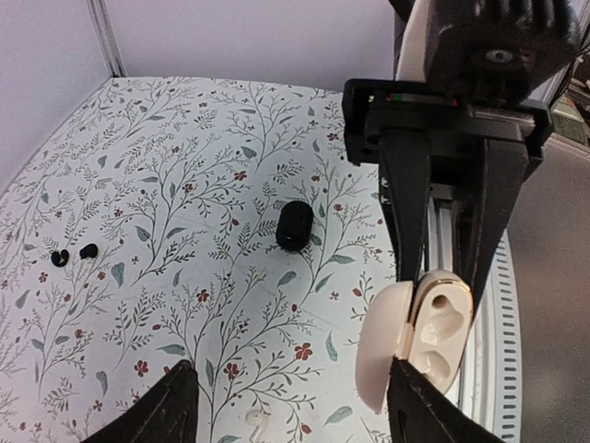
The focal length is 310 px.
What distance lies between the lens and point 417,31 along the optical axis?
0.14 m

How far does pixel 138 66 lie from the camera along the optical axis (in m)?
0.68

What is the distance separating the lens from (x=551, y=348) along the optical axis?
275 mm

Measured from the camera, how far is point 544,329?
292mm

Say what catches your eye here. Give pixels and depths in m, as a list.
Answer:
- open charging case (438, 333): 0.102 m
- walls (230, 37): 0.584 m
- counter (184, 139): 0.482 m
- oval case (295, 226): 0.357 m

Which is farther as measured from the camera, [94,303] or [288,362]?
[94,303]

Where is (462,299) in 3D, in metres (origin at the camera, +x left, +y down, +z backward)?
(-0.061, 0.029, -0.099)

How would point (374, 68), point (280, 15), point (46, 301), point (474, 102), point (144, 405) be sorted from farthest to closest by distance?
point (374, 68), point (280, 15), point (46, 301), point (474, 102), point (144, 405)

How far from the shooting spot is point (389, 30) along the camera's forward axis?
0.50 metres

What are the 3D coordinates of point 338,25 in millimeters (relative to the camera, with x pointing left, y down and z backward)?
(-88, -364, -518)

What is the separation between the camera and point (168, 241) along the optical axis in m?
0.37

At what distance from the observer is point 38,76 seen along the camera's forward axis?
45.3cm

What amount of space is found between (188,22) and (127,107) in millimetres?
226

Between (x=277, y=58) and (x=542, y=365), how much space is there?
2.286 ft

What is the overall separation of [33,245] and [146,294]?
8.76 inches

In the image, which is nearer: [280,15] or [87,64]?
[280,15]

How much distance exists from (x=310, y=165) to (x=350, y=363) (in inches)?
10.74

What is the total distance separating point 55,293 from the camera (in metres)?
0.31
